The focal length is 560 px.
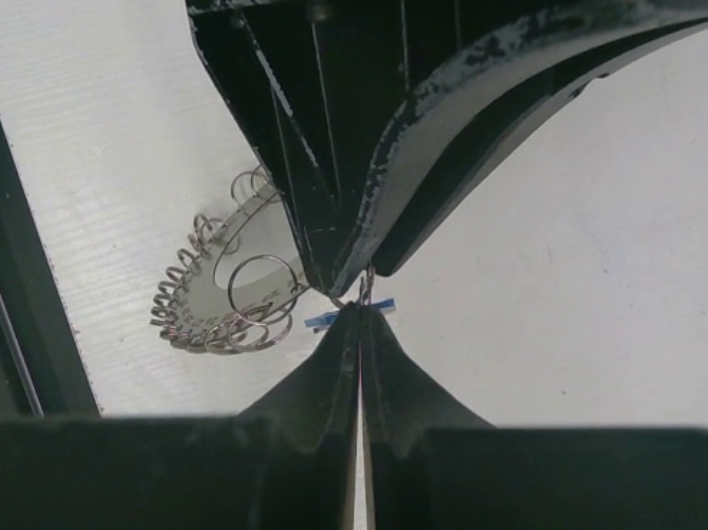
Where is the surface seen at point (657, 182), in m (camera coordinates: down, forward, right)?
(-0.049, 0.326, 0.180)

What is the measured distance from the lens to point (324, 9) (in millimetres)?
99

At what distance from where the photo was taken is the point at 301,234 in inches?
5.66

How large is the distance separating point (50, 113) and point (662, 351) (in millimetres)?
374

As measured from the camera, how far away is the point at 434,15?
7.3 cm

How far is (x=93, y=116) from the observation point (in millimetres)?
286

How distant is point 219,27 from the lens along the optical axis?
11.9 cm

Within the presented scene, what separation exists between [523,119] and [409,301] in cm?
21.2

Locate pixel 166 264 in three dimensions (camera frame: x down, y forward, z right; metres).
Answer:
(0.000, 0.300, -0.100)

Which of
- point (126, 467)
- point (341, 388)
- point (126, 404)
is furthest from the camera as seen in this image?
point (126, 404)

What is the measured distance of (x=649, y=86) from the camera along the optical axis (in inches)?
12.47

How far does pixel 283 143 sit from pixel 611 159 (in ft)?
0.833

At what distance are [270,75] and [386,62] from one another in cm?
2.9

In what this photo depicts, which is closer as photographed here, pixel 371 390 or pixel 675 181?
pixel 371 390

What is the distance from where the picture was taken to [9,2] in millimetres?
274

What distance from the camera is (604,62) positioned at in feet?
0.323

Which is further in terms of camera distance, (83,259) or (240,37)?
(83,259)
